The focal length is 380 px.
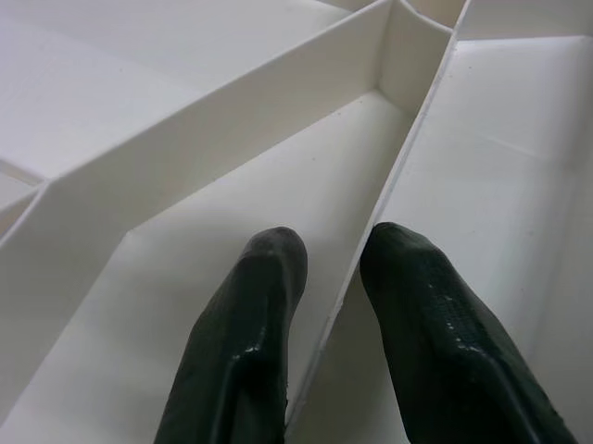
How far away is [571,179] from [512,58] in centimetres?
5.6

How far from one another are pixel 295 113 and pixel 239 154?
0.079 ft

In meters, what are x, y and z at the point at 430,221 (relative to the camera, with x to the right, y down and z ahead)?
(0.040, 0.000, 0.119)

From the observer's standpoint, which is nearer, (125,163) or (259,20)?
(125,163)

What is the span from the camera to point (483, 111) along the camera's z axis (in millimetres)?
137

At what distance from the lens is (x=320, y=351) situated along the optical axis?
7.8 cm

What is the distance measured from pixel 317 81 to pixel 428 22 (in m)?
0.039

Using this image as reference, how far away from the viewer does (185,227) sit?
0.415 ft

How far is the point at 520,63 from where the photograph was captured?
14.4cm

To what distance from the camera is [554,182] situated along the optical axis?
12.1cm

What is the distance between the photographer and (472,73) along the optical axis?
0.145 metres

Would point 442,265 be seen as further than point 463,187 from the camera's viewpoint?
No

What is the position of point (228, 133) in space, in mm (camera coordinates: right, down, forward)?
(-24, -28, 123)

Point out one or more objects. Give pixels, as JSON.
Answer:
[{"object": "stiffening rib", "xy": [396, 176]}]

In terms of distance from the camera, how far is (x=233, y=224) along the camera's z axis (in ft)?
0.415

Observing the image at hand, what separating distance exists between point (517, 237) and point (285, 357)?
0.287ft

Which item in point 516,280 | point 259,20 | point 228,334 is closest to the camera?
point 228,334

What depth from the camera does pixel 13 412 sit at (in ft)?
0.336
